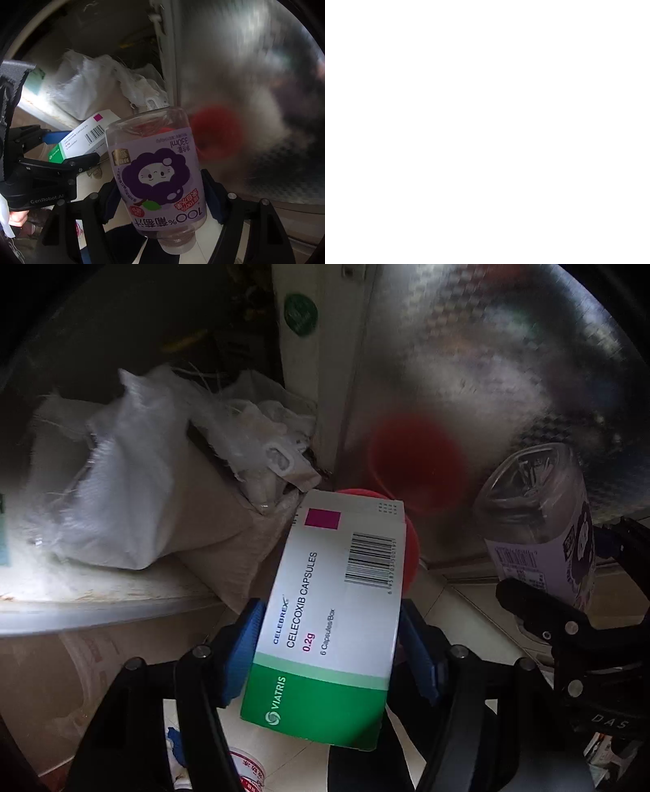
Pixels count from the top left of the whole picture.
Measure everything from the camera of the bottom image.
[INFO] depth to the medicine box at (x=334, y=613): 10 centimetres
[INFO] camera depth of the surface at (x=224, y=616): 58 centimetres
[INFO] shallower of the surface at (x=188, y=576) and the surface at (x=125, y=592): the surface at (x=125, y=592)
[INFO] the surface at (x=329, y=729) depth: 8 centimetres
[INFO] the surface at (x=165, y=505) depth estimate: 22 centimetres
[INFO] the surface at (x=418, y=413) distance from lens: 22 centimetres
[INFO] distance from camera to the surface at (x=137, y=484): 18 centimetres
